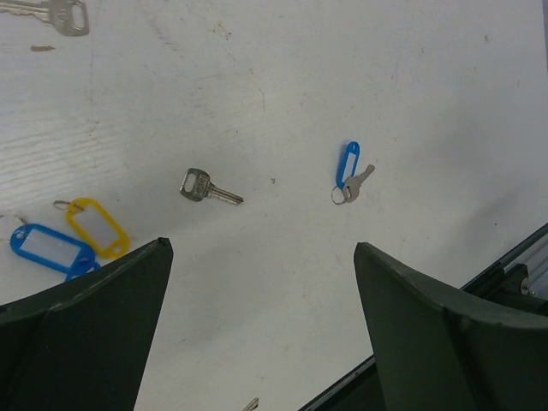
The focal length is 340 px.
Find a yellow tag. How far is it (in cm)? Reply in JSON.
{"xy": [90, 220], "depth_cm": 22.5}
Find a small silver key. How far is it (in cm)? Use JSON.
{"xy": [197, 186], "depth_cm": 26.2}
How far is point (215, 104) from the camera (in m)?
0.266
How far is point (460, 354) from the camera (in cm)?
6.5
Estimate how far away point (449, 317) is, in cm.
7.0
